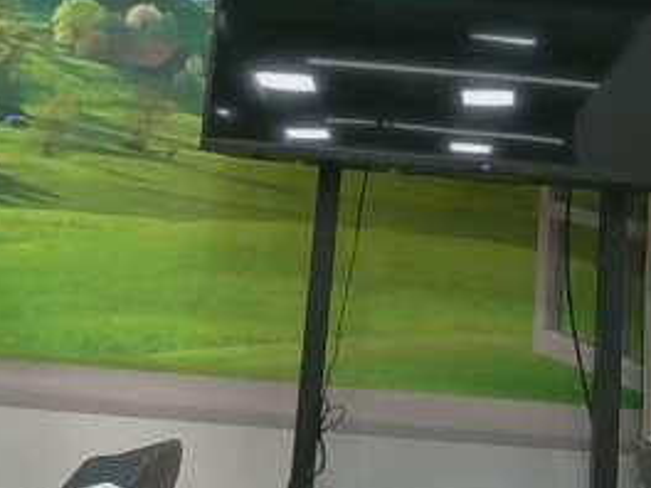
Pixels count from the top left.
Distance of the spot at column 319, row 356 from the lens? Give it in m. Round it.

Approx. 1.68 m

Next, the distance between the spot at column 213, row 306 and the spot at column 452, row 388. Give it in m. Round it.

Approx. 0.47 m

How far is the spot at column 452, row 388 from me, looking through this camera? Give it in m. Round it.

Approx. 1.80 m

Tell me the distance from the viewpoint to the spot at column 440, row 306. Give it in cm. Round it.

Approx. 182 cm

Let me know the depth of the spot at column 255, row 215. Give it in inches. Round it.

Approx. 73 in

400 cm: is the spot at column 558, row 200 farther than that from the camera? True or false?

False

